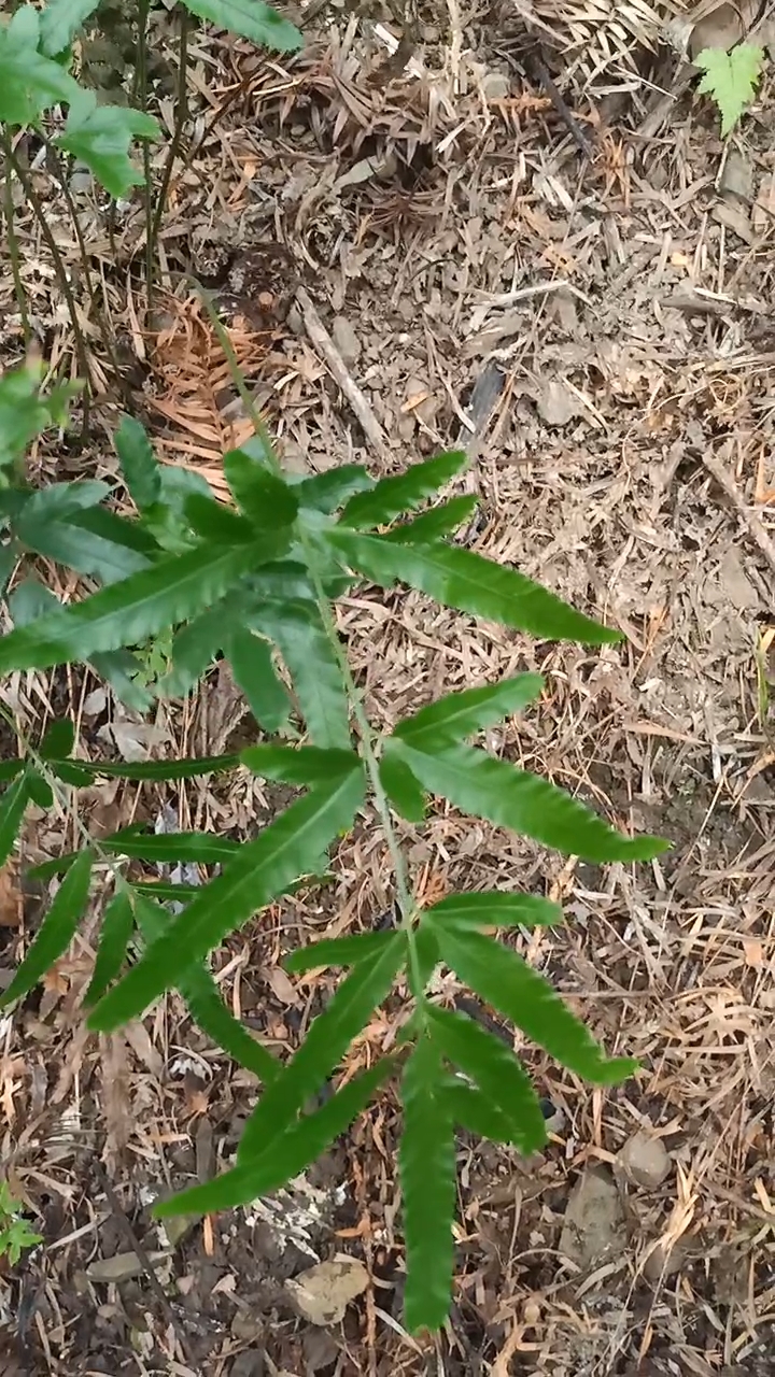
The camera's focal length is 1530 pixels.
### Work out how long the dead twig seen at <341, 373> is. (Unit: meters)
Best guess, 0.069 m.

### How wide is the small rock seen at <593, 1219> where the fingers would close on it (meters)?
Something like 0.021 m.

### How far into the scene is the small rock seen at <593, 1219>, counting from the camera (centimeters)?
The camera is 54.1 cm from the small rock seen at <593, 1219>.

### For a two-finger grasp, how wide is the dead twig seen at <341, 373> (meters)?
I'd estimate 0.005 m.

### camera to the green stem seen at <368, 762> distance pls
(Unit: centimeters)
Its depth is about 35.7 cm.

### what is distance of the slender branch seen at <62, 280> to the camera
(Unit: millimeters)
Roughly 496 mm.

